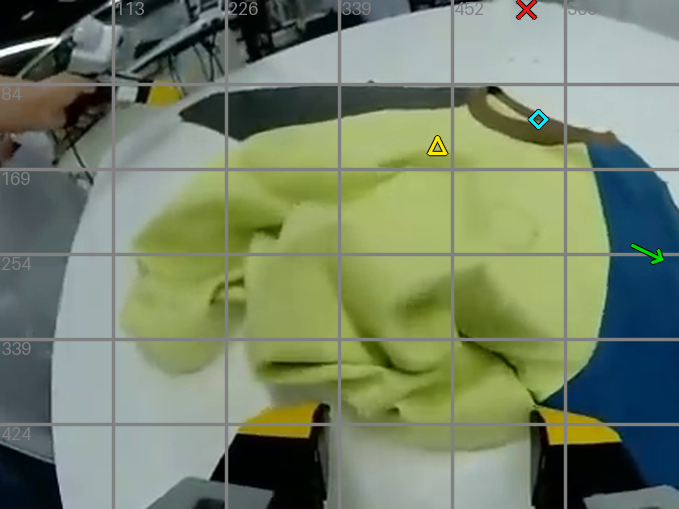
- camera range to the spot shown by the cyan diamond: 24 centimeters
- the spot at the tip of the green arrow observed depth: 13 centimeters
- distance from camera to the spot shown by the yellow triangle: 24 centimeters
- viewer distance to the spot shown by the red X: 63 centimeters
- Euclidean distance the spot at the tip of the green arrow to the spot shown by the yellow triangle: 17 centimeters
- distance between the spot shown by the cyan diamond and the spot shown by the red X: 70 centimeters
